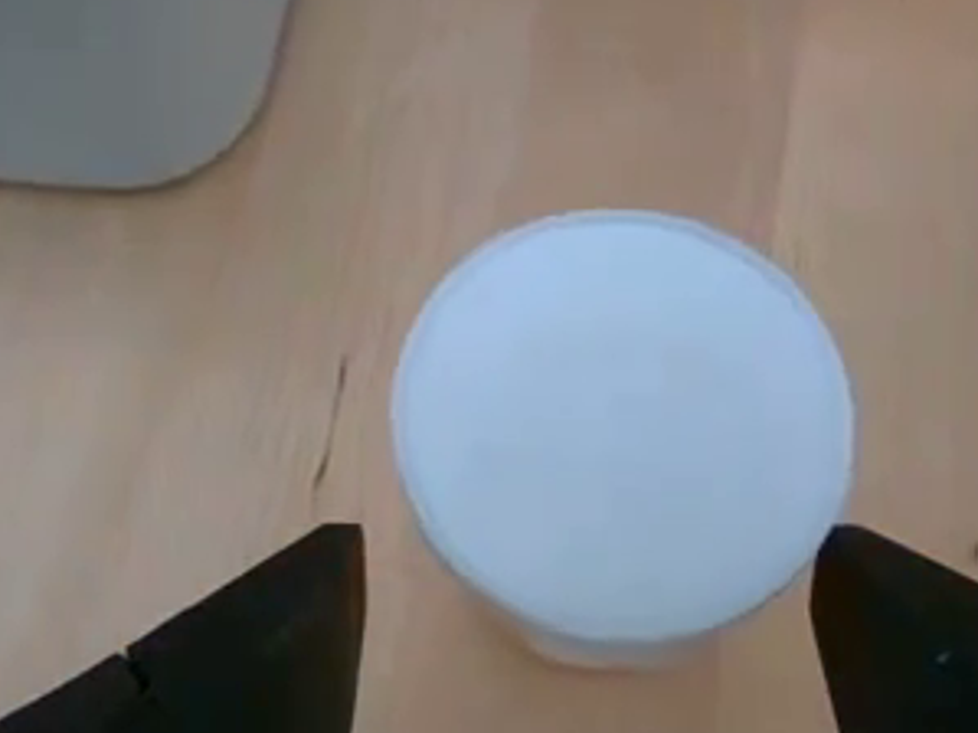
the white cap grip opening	4.4 centimeters.
